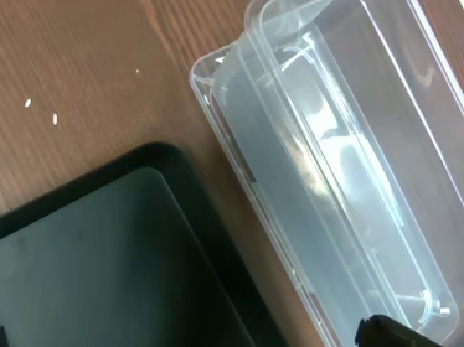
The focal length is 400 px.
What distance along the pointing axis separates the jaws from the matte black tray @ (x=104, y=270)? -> ~168 millimeters
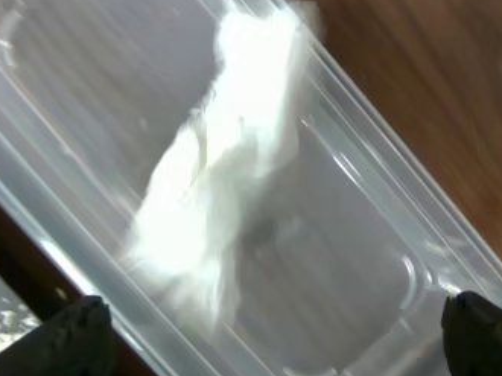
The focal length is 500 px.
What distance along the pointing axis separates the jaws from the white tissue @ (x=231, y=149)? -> ~187 millimeters
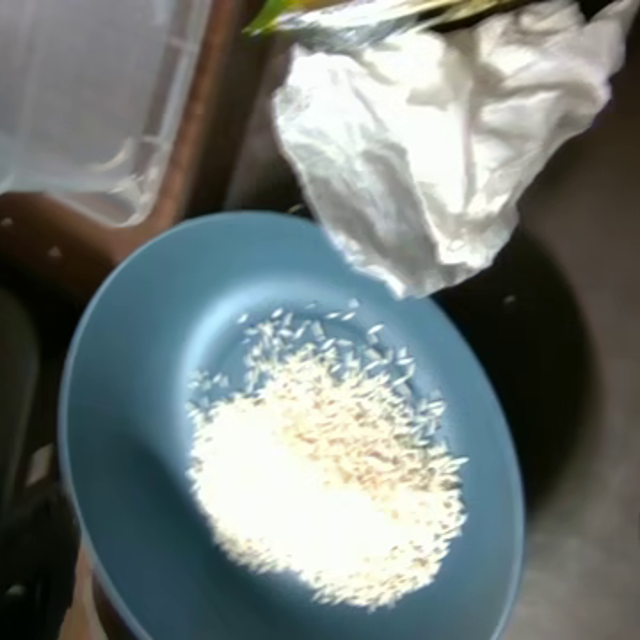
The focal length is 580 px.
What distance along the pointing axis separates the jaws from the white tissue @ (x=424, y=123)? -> ~113 millimeters
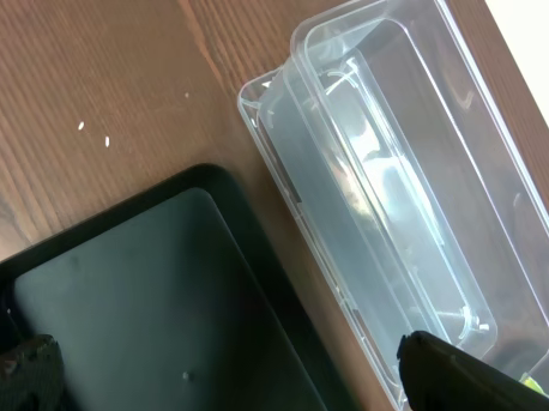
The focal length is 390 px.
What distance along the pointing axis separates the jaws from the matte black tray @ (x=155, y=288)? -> ~168 millimeters
